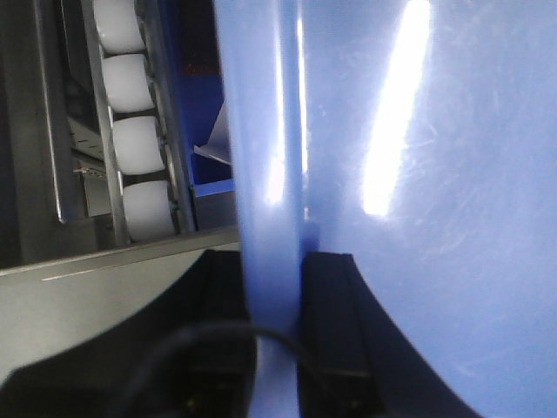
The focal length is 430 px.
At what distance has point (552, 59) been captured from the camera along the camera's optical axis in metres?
0.133

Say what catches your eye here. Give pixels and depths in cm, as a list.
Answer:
- glossy tray (436, 174): 13.7 cm

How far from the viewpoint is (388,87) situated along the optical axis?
12.9 cm

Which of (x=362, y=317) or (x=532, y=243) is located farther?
(x=532, y=243)

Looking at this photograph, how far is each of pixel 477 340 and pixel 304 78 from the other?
0.372 ft

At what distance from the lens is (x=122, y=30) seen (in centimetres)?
24.5

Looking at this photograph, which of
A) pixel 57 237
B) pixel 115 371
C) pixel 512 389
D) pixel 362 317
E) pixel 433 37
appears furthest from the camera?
pixel 57 237

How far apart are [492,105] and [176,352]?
0.116 m

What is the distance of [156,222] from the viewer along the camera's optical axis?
236mm

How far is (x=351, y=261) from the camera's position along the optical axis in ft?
0.347

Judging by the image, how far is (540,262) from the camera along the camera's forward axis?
152 millimetres

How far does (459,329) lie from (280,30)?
0.125 meters

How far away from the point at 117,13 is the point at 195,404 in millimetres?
228

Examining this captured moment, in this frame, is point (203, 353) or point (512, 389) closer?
point (203, 353)

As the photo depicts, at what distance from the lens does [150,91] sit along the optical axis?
0.804 ft

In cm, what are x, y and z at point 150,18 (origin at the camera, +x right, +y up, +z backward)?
(-6.6, 9.7, -24.6)

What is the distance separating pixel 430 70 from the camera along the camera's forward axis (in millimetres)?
129

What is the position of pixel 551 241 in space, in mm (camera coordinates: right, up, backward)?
(97, -18, -149)
